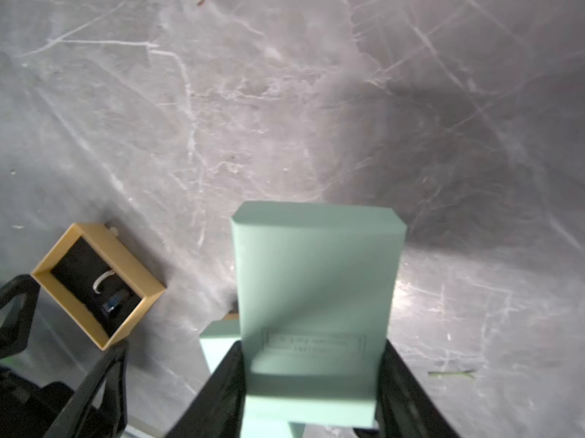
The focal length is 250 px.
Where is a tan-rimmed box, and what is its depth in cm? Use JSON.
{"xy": [96, 234], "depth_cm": 19.4}
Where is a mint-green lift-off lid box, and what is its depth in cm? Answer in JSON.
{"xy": [310, 262], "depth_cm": 7.2}
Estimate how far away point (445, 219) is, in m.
0.13
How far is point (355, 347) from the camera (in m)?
0.08
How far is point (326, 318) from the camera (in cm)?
7.8
